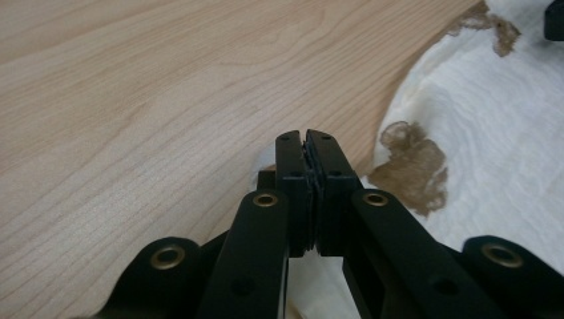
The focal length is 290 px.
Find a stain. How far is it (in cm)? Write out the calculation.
Pixel: (475, 20)
Edge pixels: (462, 16), (514, 39)
Apparent size = sqrt((514 - 462)^2 + (39 - 16)^2) = 57 px
Physical size: about 4.0 cm
Depth = focal length * physical size / apparent size = 290 * 4.0 / 57 = 20.4 cm
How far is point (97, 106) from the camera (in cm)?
13.8
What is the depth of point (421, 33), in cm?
18.7
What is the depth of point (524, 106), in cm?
17.8
